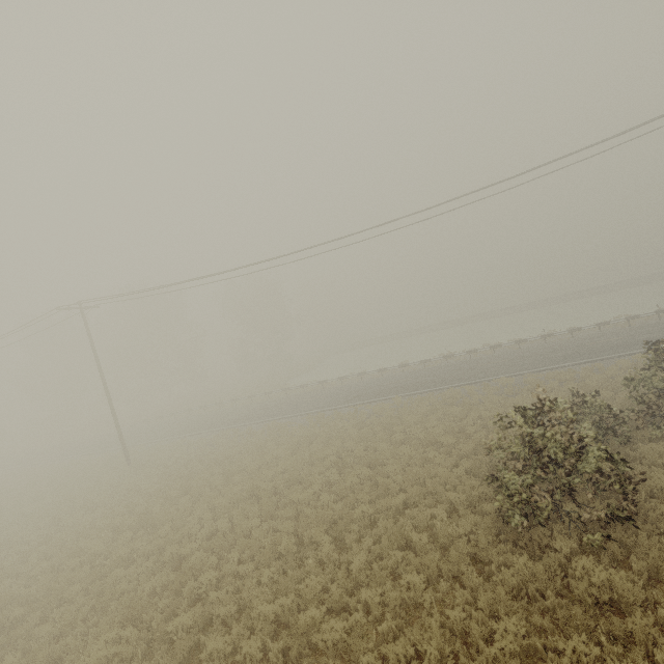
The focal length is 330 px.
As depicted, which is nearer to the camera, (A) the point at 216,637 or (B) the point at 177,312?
(A) the point at 216,637

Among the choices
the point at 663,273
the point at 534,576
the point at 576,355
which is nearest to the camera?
the point at 534,576

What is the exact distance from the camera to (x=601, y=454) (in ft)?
25.4

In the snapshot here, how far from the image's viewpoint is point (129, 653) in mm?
7781

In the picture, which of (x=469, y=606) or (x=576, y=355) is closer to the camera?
(x=469, y=606)

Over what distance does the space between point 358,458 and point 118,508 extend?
468 inches

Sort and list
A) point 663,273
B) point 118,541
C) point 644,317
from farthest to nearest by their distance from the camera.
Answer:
point 663,273, point 644,317, point 118,541

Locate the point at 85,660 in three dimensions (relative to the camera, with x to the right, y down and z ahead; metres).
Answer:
(-5.97, 7.95, 8.04)

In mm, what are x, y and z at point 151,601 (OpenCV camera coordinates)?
(-5007, 7489, 9234)

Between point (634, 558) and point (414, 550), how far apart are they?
4.88m

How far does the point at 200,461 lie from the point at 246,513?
8542 millimetres

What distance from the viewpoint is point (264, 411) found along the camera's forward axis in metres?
29.1

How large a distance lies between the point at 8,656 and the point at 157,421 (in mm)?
32722

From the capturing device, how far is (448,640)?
21.7 feet

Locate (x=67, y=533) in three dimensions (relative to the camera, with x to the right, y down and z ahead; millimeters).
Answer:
(-12035, 9198, 15133)

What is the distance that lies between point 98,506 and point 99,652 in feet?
39.4

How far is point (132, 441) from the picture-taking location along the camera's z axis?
31.1m

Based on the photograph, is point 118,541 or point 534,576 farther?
point 118,541

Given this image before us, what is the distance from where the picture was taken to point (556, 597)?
7059 millimetres

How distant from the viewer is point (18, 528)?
55.6 feet

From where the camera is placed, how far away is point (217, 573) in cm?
960

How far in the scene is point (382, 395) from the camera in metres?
24.6
